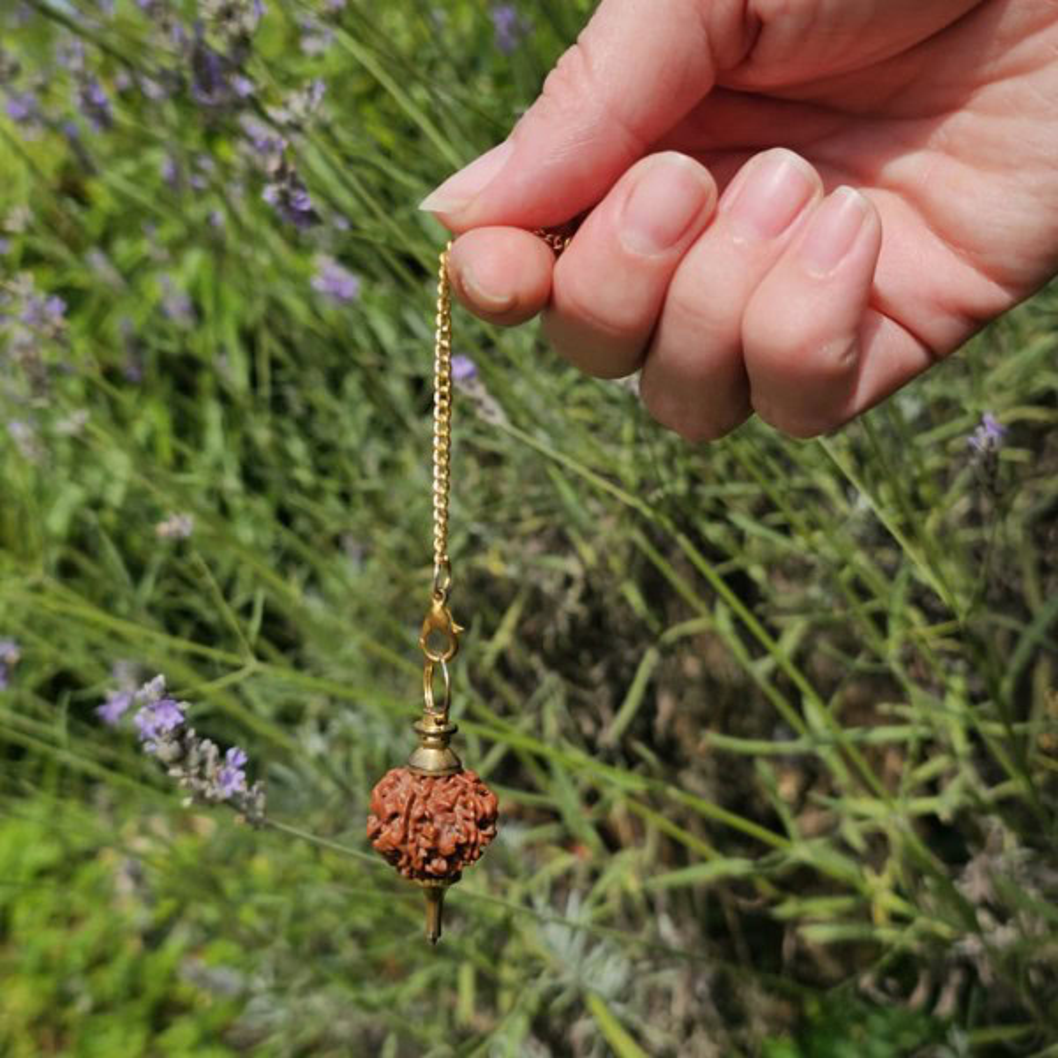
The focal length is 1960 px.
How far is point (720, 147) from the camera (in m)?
0.351
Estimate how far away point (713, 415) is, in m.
0.317
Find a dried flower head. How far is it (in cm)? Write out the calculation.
Pixel: (191, 753)
Endpoints: (115, 693), (263, 819)
Size in the image = sqrt((263 - 115)^2 + (819 - 693)^2) = 194 px
Physical size: about 3.5 cm
Distance from the camera = focal length * physical size / size in the image = 1960 * 3.5 / 194 = 35.4 cm
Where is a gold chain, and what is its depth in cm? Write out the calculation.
Pixel: (441, 614)
Endpoints: (427, 713), (448, 244)
Size in the image = sqrt((448 - 427)^2 + (713 - 244)^2) = 469 px
Physical size: about 7.4 cm
Distance from the camera = focal length * physical size / size in the image = 1960 * 7.4 / 469 = 30.9 cm
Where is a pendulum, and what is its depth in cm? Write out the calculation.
Pixel: (436, 780)
Endpoints: (431, 938), (447, 251)
Size in the image = sqrt((447 - 431)^2 + (938 - 251)^2) = 687 px
Physical size: about 10.6 cm
Distance from the camera = focal length * physical size / size in the image = 1960 * 10.6 / 687 = 30.2 cm
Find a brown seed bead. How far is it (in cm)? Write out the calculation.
Pixel: (431, 822)
Endpoints: (367, 822), (494, 822)
Size in the image = 494 - 367 = 127 px
Physical size: about 2.0 cm
Distance from the camera = focal length * physical size / size in the image = 1960 * 2.0 / 127 = 30.9 cm
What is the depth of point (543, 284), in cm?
30.8
